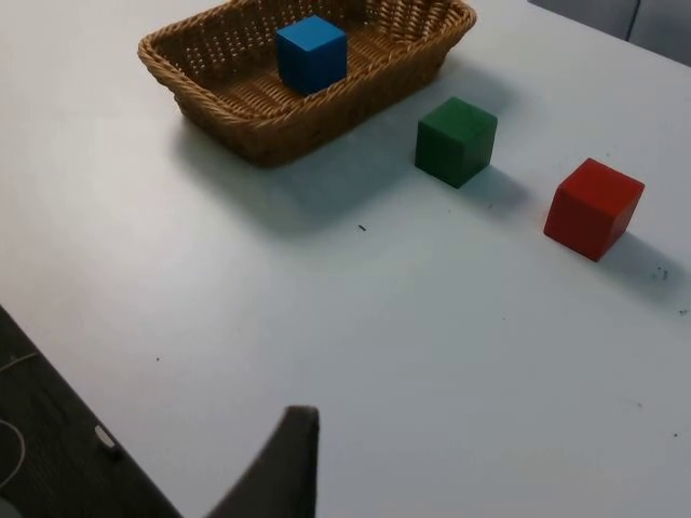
1. How wide do my fingers need to spread to hold the red cube at 596,200? No need to be exact. Tell me briefly.
Around 0.06 m, I'd say.
2. Which would the camera see as farther away: the red cube at 596,200 or the basket? Tell me briefly.
Probably the basket.
3. Where along the depth axis is the blue cube at 310,45, counting from the camera? No need to be exact. Tell me briefly.
Its depth is about 0.62 m.
